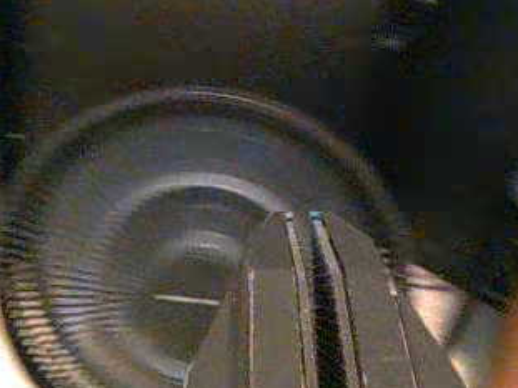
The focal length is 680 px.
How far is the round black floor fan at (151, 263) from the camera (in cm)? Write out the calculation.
Actual span ~ 30.4 cm
Endpoints: (30, 371), (314, 121)
Span in pixels = sqrt((314 - 30)**2 + (371 - 121)**2) = 378 px
Depth = focal length * actual span / span in pixels = 680 * 30.4 / 378 = 54.7 cm
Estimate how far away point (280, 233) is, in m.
0.097
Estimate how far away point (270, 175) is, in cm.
52.0
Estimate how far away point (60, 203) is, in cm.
52.8
